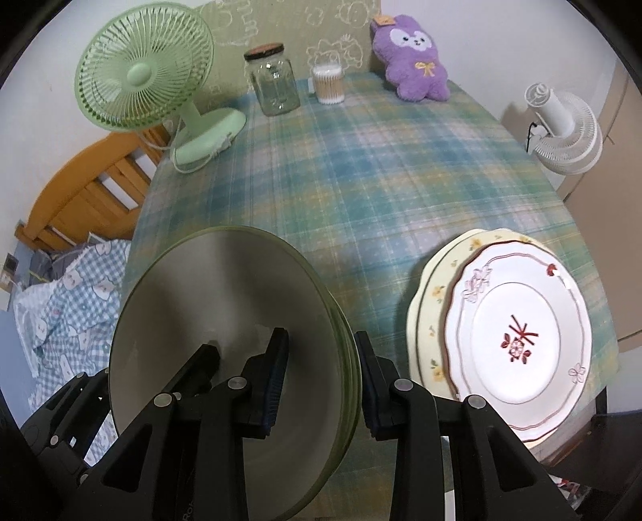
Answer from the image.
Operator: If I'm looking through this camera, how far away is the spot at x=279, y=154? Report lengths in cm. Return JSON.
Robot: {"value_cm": 33.6}
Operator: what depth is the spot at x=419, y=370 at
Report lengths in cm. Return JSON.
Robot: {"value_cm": 16.1}
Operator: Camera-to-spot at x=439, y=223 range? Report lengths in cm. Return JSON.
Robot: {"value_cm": 25.0}
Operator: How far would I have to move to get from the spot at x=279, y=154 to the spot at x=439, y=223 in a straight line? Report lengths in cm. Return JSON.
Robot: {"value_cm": 24.5}
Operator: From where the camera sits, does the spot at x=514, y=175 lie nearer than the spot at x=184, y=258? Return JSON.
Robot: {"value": false}
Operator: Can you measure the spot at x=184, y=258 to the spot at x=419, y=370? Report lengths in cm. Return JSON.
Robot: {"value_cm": 16.9}
